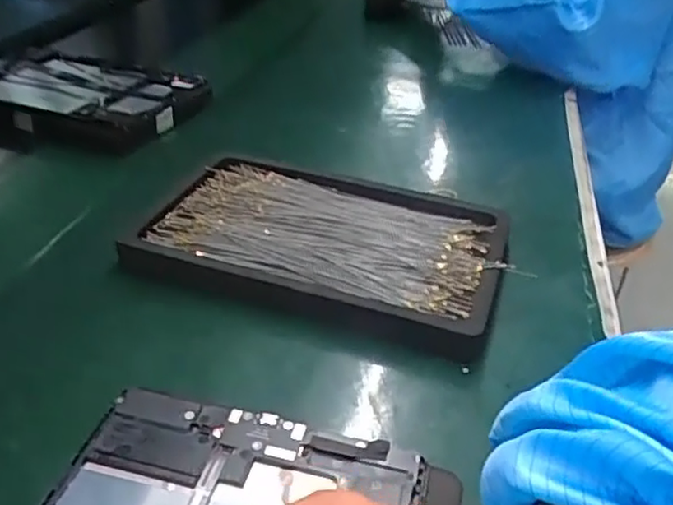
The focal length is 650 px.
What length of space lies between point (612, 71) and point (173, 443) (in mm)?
709

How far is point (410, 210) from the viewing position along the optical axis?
19.15 inches

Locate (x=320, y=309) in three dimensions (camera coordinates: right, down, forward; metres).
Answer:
(-0.010, 0.034, 0.388)

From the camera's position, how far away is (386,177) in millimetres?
1115

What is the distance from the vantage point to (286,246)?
0.433m

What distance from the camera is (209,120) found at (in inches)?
25.91

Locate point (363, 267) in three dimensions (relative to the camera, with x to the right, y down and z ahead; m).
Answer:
(0.017, 0.010, 0.419)

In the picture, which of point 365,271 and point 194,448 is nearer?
point 194,448

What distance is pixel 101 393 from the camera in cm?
35.0

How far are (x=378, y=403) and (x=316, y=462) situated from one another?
3.05 inches

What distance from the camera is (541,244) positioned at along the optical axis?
1.579 feet

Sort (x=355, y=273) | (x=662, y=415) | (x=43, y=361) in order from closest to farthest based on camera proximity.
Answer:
(x=662, y=415)
(x=43, y=361)
(x=355, y=273)

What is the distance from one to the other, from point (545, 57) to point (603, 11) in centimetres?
9.0

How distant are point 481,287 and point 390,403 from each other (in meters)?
0.105

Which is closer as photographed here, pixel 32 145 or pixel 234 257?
pixel 234 257

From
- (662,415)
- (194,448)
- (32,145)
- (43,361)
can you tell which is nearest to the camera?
(662,415)

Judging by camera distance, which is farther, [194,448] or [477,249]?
[477,249]

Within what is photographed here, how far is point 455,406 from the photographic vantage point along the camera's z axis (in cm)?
35.3

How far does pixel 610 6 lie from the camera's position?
2.452 feet

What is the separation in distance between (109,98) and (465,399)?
48.4 centimetres

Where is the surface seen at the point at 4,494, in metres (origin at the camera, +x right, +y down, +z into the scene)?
(-0.149, 0.109, 0.291)

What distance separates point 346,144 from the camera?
1118 millimetres

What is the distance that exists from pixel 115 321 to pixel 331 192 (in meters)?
0.186
